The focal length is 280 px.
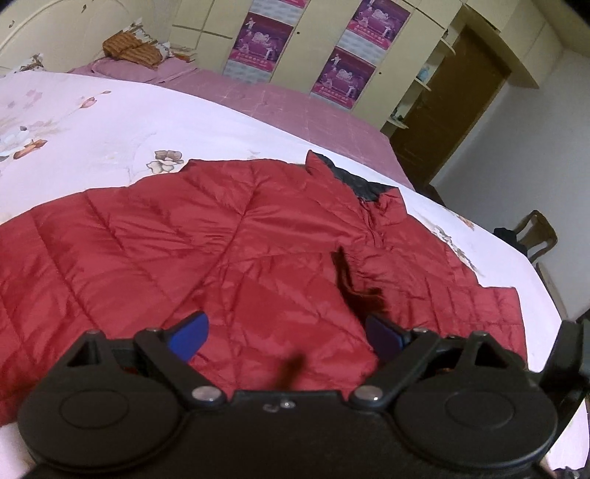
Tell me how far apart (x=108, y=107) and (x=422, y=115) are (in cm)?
317.2

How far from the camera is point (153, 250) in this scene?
184 mm

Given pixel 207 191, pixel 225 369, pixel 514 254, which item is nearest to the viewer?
pixel 225 369

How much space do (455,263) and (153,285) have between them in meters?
0.413

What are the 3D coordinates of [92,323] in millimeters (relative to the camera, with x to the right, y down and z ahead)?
(-118, 43, 130)

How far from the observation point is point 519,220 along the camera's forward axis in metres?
1.940

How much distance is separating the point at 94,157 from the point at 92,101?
0.163 metres

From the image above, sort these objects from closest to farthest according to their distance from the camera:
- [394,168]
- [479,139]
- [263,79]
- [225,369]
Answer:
[225,369]
[394,168]
[263,79]
[479,139]

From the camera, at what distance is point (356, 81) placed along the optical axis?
1.981 meters

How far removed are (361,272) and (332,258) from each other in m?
0.032

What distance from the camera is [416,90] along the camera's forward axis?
234.6cm

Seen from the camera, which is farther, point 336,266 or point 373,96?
point 373,96

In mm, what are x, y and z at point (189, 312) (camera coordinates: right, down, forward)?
(-66, 39, 170)

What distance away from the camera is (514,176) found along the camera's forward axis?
6.689 feet

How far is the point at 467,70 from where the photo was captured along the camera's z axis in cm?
204.7

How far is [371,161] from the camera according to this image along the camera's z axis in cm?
142.6

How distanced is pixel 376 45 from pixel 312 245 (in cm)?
233.0

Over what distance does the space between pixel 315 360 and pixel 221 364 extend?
67mm

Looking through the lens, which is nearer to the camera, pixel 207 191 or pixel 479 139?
pixel 207 191

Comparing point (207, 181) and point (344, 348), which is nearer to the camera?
point (344, 348)

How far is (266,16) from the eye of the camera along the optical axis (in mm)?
1564

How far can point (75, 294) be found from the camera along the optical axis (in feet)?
0.441

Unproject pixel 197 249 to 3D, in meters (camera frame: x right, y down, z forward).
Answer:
(-0.071, -0.002, 0.205)
